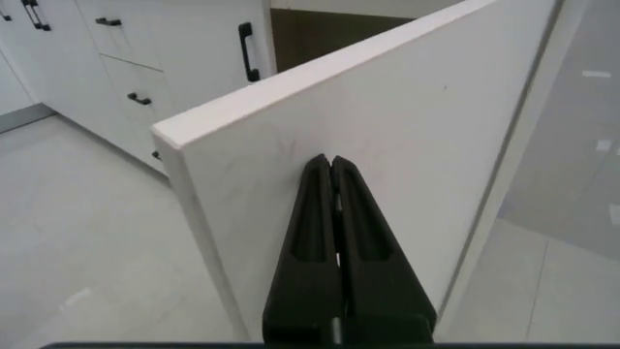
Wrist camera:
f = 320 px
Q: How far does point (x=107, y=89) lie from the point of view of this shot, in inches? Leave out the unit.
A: 41.3
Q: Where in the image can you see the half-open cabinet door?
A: (x=407, y=116)
